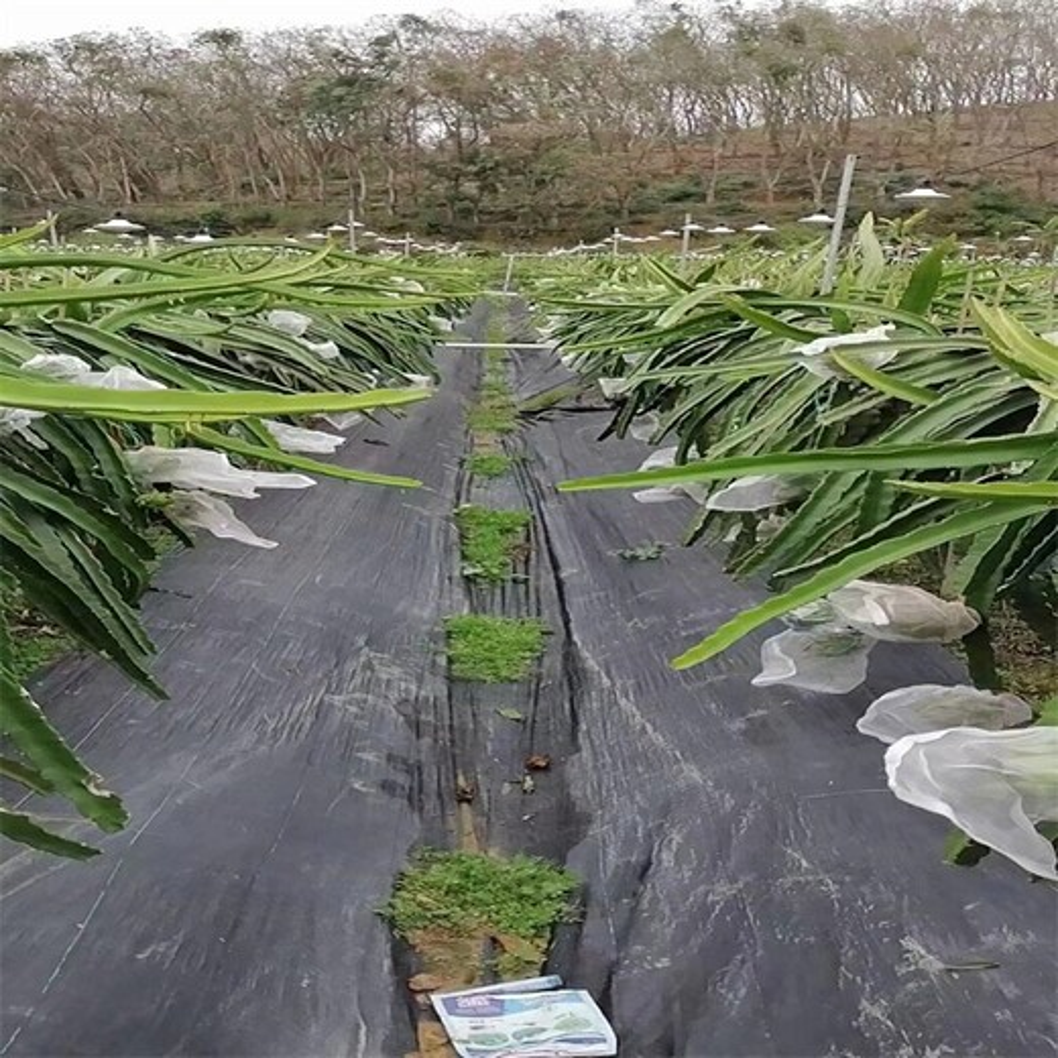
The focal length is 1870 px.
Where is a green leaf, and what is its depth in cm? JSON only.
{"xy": [835, 462], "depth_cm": 211.1}
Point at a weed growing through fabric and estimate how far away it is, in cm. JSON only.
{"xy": [483, 904], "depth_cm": 340.6}
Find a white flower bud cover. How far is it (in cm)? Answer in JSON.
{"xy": [204, 473], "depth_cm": 267.5}
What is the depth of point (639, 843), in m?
3.534
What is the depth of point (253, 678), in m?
4.166
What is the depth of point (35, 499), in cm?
244.2
